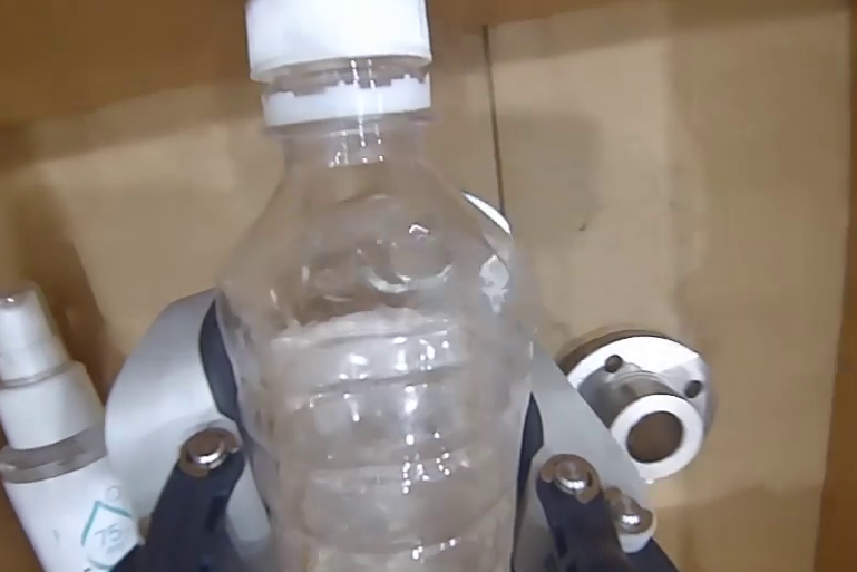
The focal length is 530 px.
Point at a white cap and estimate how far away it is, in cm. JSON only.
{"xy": [341, 12], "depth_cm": 8.4}
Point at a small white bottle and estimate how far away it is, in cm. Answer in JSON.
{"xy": [64, 491], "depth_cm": 15.2}
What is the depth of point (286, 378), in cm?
8.6
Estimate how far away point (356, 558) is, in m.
0.093
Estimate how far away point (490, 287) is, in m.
0.092
